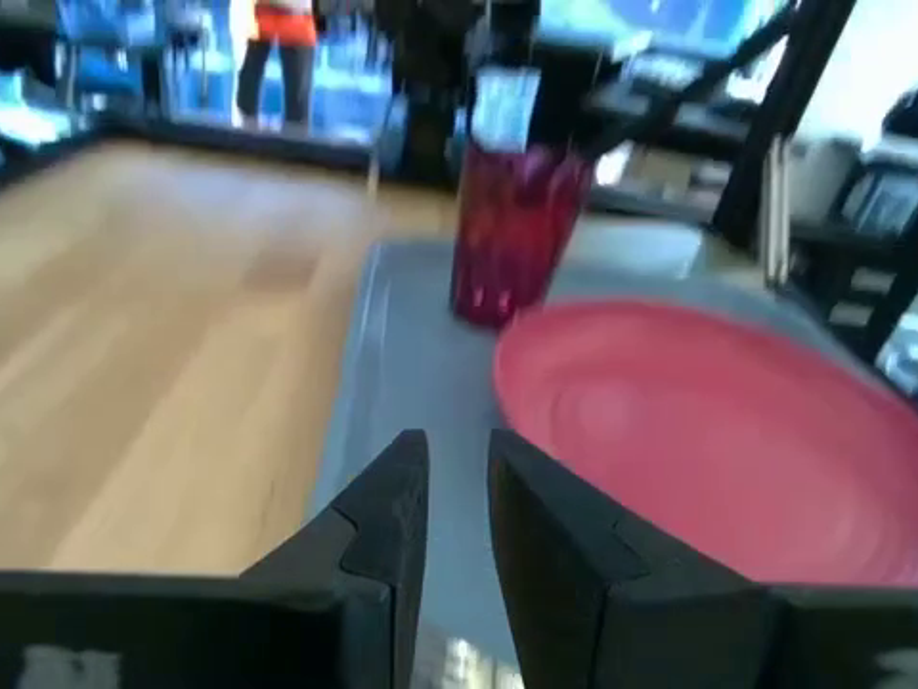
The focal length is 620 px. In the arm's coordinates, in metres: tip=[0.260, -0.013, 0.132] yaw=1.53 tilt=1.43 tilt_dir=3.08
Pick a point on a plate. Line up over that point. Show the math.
Plate: pixel (737, 441)
Spot straight below the gripper: below the image
Gap right in the image ≈ 0.204 m
Gap up in the image ≈ 0.200 m
Image right, in the arm's axes = (cos(yaw), sin(yaw)) = (cos(1.53), sin(1.53)) = (0.041, 0.999)
Image up, in the arm's axes = (-sin(yaw), cos(yaw)) = (-0.999, 0.041)
Move = gap right * image right + gap up * image up = 0.204 * (0.041, 0.999) + 0.200 * (-0.999, 0.041) = (-0.191, 0.212) m
Target = tip + move = (0.260, -0.013) + (-0.191, 0.212) = (0.069, 0.199) m
Distance to move = sqrt((-0.191)^2 + 0.212^2) = 0.285 m
Already lined up (within 0.02 m)? 0.285 >= 0.02, so no
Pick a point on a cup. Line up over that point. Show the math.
Cup: pixel (517, 228)
Spot straight below the gripper: below the image
Gap right in the image ≈ 0.073 m
Gap up in the image ≈ 0.299 m
Image right, in the arm's axes = (cos(yaw), sin(yaw)) = (cos(1.53), sin(1.53)) = (0.041, 0.999)
Image up, in the arm's axes = (-sin(yaw), cos(yaw)) = (-0.999, 0.041)
Move = gap right * image right + gap up * image up = 0.073 * (0.041, 0.999) + 0.299 * (-0.999, 0.041) = (-0.296, 0.085) m
Target = tip + move = (0.260, -0.013) + (-0.296, 0.085) = (-0.036, 0.072) m
Distance to move = sqrt((-0.296)^2 + 0.085^2) = 0.308 m
Already lined up (within 0.02 m)? 0.308 >= 0.02, so no
